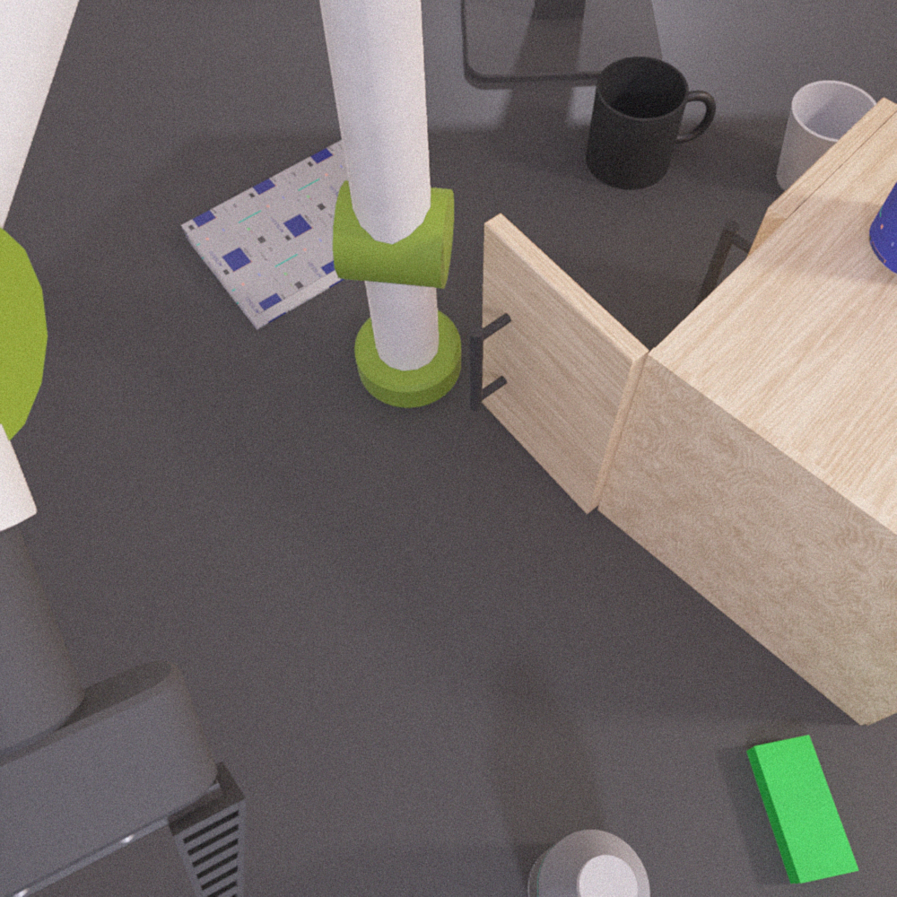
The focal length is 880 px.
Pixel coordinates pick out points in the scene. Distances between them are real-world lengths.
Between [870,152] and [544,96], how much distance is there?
45.1 centimetres

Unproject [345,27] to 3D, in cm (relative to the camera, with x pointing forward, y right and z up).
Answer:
(47.9, -5.6, 22.9)

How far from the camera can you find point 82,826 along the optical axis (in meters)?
0.286

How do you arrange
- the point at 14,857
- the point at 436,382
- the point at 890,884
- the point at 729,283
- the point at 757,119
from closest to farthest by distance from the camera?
the point at 14,857, the point at 729,283, the point at 890,884, the point at 436,382, the point at 757,119

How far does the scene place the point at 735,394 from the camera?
52.4 cm

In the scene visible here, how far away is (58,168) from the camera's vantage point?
94.4 cm

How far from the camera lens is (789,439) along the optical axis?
20.04 inches

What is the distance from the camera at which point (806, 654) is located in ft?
2.134

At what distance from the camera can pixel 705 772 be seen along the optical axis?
2.136ft

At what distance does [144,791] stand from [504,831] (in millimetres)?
404

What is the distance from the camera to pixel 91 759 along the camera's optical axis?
0.939 feet

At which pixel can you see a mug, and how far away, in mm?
[635, 140], 854 mm

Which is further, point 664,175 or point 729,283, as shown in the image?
point 664,175

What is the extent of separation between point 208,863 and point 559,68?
2.976 feet

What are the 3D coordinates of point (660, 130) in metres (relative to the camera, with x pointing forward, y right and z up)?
(0.846, 0.203, 0.305)

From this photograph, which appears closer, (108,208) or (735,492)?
(735,492)

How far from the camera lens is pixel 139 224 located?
0.905 m

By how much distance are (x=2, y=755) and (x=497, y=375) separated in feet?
1.676

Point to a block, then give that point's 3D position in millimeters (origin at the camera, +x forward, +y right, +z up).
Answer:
(801, 810), at (618, 247, -254)
